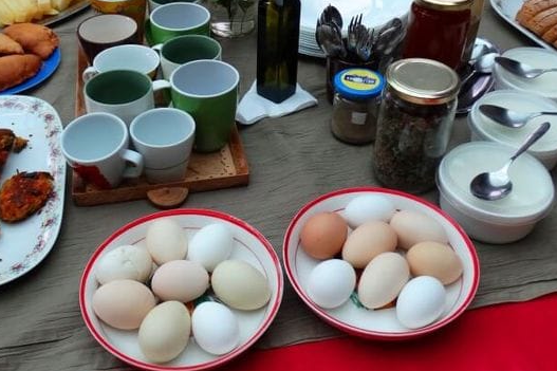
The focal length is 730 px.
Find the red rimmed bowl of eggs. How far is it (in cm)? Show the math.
Position in the image: (181, 290)
Endpoints: (81, 309), (280, 273)
Size in pixels = sqrt((280 - 81)^2 + (309 - 273)^2) = 202 px
Physical size: about 19.7 cm
Depth = focal length * physical size / size in pixels = 730 * 19.7 / 202 = 71.2 cm
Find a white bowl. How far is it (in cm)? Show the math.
Position in the image: (379, 316)
Endpoints: (282, 251), (477, 289)
Size in pixels = sqrt((477 - 282)^2 + (289 - 251)^2) = 199 px
Physical size: about 19.9 cm
Depth = focal length * physical size / size in pixels = 730 * 19.9 / 199 = 73.0 cm
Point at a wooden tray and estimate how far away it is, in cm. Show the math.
Position in the image: (160, 193)
Endpoints: (73, 170), (248, 177)
Size in pixels = sqrt((248 - 73)^2 + (177 - 170)^2) = 175 px
Physical size: about 21.0 cm
Depth = focal length * physical size / size in pixels = 730 * 21.0 / 175 = 87.6 cm
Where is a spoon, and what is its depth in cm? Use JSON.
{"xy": [526, 117], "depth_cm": 88.0}
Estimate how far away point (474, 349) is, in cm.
70.2
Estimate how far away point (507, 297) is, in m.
0.744
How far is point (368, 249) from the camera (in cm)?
74.5
